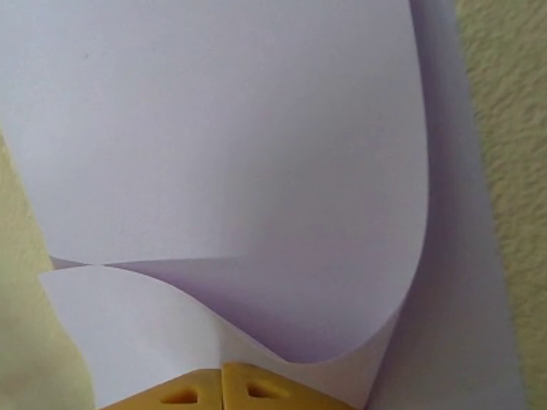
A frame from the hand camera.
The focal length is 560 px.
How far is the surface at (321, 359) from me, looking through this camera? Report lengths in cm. 8.1 cm
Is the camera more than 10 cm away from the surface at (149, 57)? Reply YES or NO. NO
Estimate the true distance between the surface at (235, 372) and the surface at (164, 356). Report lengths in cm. 2.6 cm
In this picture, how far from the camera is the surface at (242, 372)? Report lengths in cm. 8.7 cm
